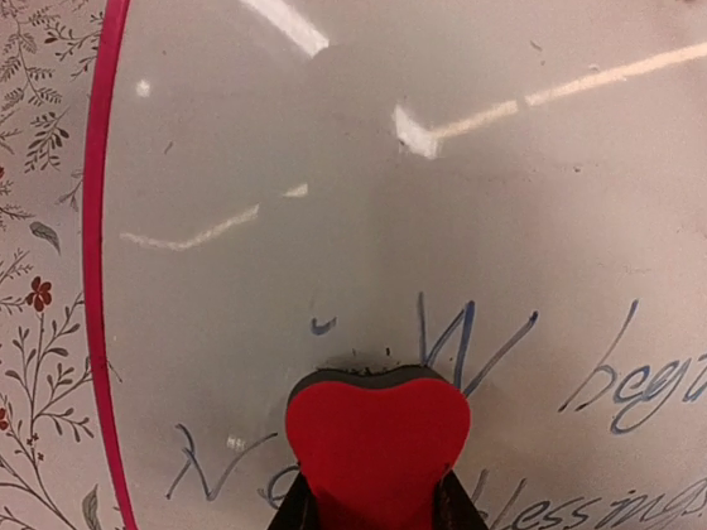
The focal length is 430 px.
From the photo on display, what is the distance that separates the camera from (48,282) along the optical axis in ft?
0.680

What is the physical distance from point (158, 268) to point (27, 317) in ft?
0.562

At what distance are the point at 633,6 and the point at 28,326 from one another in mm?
296

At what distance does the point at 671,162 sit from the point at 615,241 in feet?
0.089

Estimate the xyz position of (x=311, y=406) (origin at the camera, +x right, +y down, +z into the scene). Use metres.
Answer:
(-0.008, 0.028, 0.081)

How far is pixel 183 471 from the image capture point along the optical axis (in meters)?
0.132

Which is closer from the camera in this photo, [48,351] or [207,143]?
[207,143]

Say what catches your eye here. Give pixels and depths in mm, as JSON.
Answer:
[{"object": "counter", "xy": [15, 343], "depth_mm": 192}, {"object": "red heart-shaped eraser", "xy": [375, 438], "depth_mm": 80}]

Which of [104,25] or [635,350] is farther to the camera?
[635,350]

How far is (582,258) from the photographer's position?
101mm

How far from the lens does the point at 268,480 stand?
0.435ft

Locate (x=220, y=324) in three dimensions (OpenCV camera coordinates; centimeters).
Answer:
(-3.5, 1.5, 10.8)

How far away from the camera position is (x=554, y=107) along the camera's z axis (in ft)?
0.283

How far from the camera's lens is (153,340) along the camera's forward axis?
110 mm

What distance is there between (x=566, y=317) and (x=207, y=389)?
0.103 m

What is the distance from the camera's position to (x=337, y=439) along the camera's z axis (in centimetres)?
8.0

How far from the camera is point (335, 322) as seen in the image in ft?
0.353

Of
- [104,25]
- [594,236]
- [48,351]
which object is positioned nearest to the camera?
[104,25]
